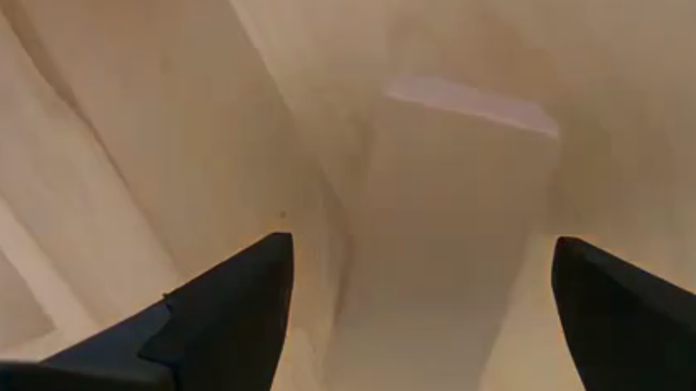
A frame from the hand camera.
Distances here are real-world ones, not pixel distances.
[request] The spot at (x=107, y=157) to the spot at (x=522, y=346), how far?
[reply] approximately 4.7 inches
[request] How much is the distance from the spot at (x=653, y=173) to the spot at (x=620, y=9)?
[reply] approximately 1.4 inches
[request] Is the spot at (x=105, y=72) at less than 9 inches from the camera? Return a boolean.
[reply] true
[request] Of the spot at (x=620, y=9) and the spot at (x=122, y=355), which sits deeper in the scene?
[reply] the spot at (x=620, y=9)
